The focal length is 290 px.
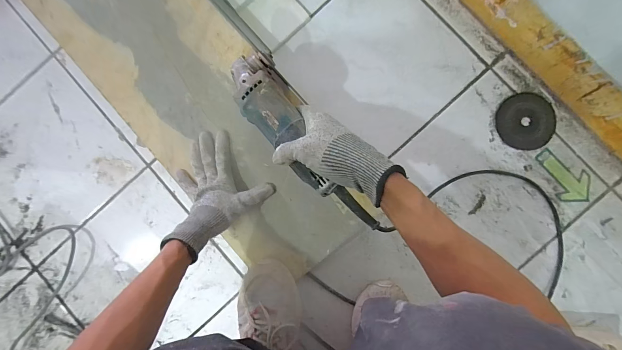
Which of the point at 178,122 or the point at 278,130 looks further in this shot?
the point at 178,122

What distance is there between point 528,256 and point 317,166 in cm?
44.8

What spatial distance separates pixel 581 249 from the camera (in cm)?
51.7

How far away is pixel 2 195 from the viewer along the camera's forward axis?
0.588 meters

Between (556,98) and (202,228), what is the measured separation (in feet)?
2.120

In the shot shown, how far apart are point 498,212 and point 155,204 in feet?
2.115

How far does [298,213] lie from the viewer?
0.508m

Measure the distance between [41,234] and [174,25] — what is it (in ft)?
1.588

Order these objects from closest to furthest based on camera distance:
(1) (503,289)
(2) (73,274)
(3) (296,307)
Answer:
(1) (503,289)
(3) (296,307)
(2) (73,274)

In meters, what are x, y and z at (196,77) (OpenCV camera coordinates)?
(-0.204, -0.173, 0.522)

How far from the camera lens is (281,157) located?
0.381m

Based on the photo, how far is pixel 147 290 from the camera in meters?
0.351

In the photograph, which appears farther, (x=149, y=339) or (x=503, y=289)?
(x=149, y=339)

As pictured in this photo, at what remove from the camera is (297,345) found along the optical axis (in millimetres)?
475

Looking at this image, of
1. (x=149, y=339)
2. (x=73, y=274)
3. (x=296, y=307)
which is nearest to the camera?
(x=149, y=339)

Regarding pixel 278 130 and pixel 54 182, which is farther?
pixel 54 182

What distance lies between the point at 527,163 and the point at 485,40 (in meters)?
0.238

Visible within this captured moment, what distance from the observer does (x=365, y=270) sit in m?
0.545

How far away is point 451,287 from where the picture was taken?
1.028 ft

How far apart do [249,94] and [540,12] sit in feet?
1.489

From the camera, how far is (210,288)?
558 millimetres

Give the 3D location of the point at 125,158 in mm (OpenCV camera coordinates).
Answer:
(-364, -32, 576)

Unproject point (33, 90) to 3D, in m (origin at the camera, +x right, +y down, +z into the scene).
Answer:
(-0.562, -0.171, 0.594)
